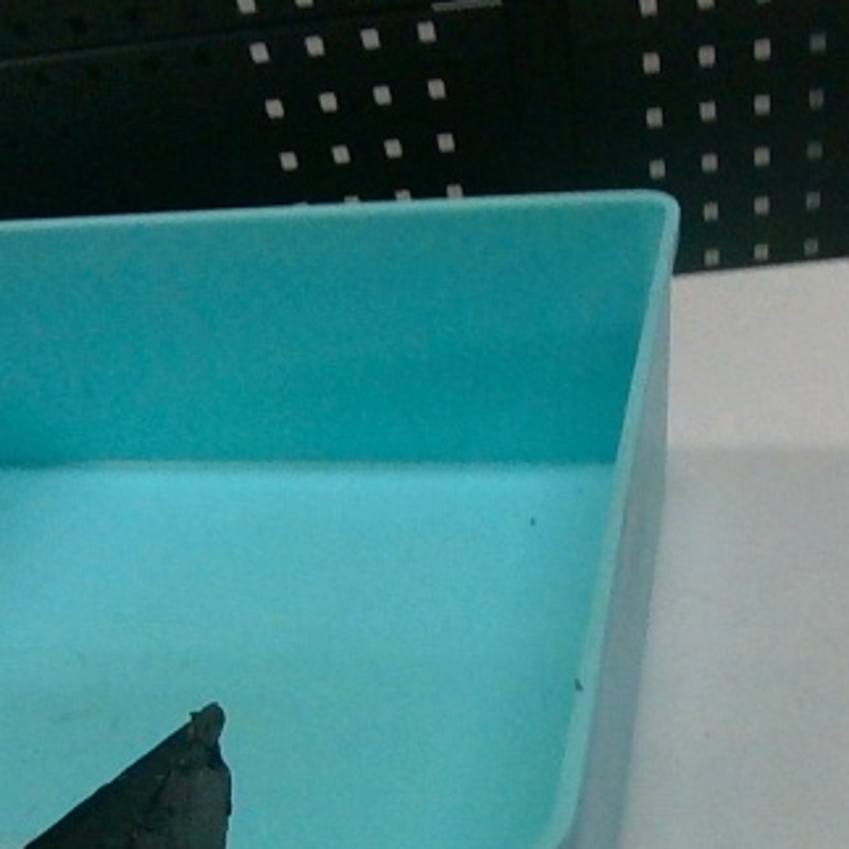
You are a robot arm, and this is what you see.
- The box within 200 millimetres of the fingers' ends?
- No.
